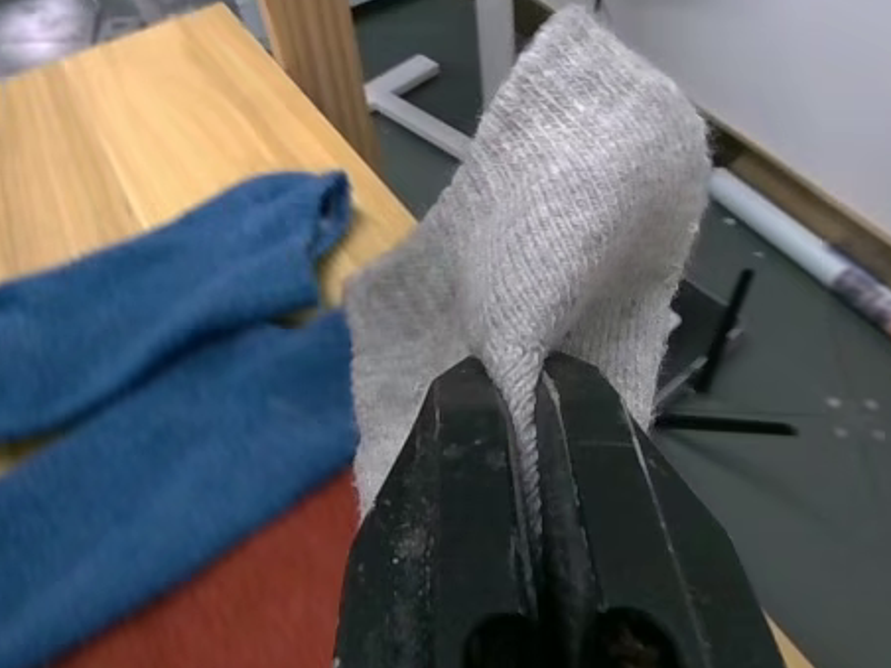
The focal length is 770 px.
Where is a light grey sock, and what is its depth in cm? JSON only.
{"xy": [574, 198], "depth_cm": 9.5}
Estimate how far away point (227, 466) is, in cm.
24.6
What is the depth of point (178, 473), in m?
0.249
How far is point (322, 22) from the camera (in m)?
0.426
